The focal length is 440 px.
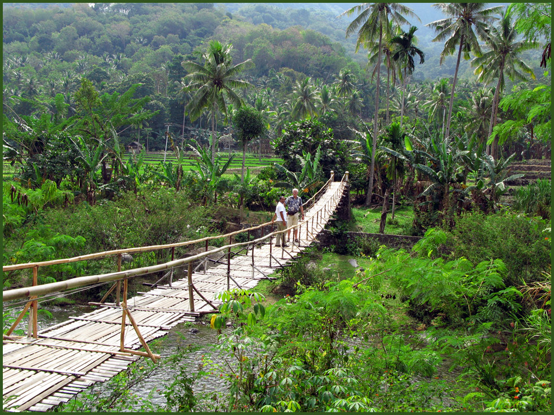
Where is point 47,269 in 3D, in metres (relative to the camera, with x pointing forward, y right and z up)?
(12.10, -6.27, -1.68)

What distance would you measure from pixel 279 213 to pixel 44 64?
6825 centimetres

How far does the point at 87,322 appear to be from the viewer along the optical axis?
17.7ft

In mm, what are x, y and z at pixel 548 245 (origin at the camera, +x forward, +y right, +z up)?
(11273, 6908, -963)

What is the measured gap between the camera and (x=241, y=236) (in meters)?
19.3

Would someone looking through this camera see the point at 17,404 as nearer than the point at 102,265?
Yes

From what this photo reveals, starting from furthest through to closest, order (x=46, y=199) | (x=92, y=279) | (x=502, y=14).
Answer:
1. (x=502, y=14)
2. (x=46, y=199)
3. (x=92, y=279)

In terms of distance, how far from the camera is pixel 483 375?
541 cm

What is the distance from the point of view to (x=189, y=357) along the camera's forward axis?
29.0ft

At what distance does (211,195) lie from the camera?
66.7 feet

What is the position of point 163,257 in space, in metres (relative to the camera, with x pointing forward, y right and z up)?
(14.57, -3.74, -1.65)

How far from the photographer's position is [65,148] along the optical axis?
20094mm

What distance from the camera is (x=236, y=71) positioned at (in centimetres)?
2416

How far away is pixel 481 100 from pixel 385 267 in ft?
91.4

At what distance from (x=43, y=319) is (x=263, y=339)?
8077 millimetres

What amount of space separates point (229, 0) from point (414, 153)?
11933mm

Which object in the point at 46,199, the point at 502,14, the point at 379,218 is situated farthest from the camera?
the point at 379,218

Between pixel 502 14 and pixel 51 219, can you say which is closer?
pixel 51 219

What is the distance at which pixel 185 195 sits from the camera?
722 inches

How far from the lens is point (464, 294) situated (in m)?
6.61

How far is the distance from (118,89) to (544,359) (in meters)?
49.9

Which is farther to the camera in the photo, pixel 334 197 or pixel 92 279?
pixel 334 197

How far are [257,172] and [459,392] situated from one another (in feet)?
92.6
